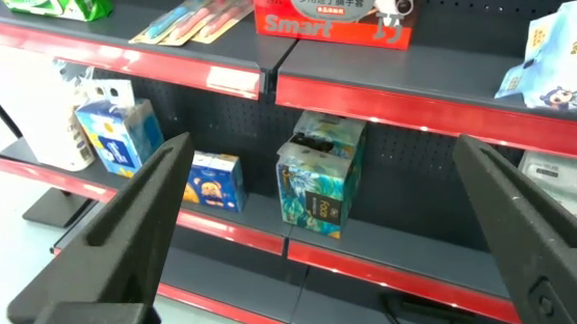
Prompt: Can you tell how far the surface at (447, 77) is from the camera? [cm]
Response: Approximately 42.9 cm.

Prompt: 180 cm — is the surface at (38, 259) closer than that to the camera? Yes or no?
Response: Yes.

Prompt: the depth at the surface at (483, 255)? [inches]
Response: Around 27.1 in.

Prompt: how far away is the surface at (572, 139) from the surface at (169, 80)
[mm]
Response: The distance is about 515 mm.

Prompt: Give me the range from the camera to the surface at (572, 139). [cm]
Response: 37.1 cm, roughly.

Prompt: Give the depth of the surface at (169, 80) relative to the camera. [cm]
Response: It's about 50.1 cm away.

